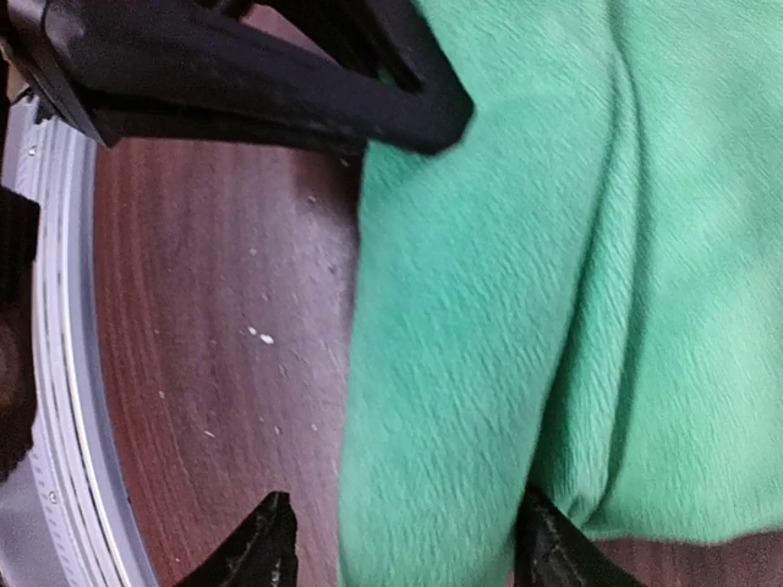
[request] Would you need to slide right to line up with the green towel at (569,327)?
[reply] yes
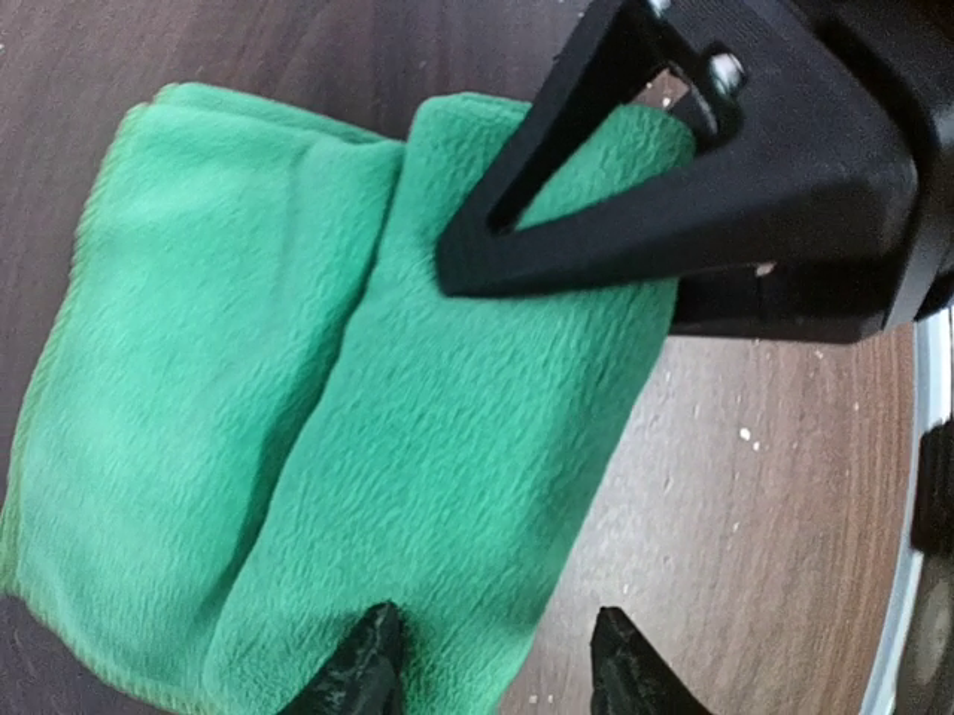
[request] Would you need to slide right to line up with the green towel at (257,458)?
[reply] no
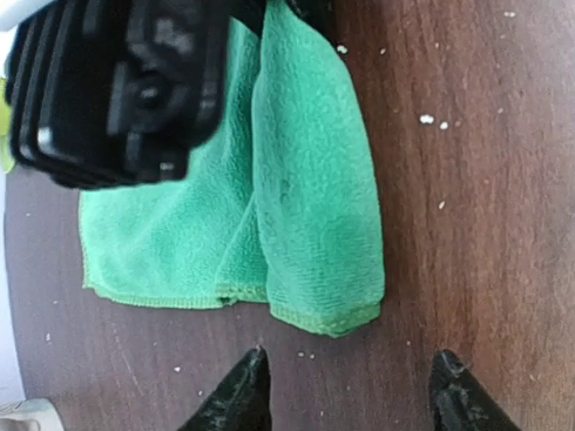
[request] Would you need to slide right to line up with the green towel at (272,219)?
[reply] no
